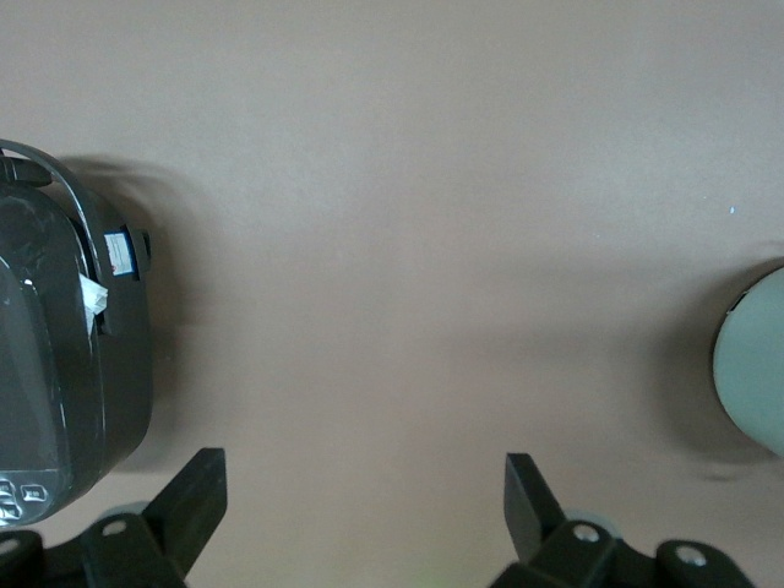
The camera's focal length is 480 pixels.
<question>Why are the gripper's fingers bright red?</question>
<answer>The gripper's fingers aren't red; they are black.</answer>
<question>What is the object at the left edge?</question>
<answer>It looks like a dark rice cooker or similar kitchen appliance with a handle.</answer>
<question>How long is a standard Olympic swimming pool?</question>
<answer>A standard Olympic swimming pool is 50 metres long.</answer>
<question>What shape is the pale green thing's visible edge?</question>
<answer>Its visible edge is curved, like part of a circle.</answer>
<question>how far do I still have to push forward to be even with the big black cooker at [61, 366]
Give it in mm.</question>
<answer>286</answer>
